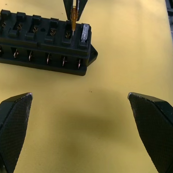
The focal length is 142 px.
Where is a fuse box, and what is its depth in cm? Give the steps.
Location: (42, 48)
Edge pixels: (39, 68), (47, 18)
Apparent span = √((47 − 39)² + (68 − 18)²) = 51 px
Physical span ≈ 4.8 cm
Distance from the camera = focal length × physical span / apparent span = 142 × 4.8 / 51 = 13.4 cm
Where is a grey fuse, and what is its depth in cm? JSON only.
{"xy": [84, 33], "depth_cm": 12.6}
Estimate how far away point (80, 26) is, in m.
0.134
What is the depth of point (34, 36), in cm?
12.1
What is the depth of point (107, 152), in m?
0.109
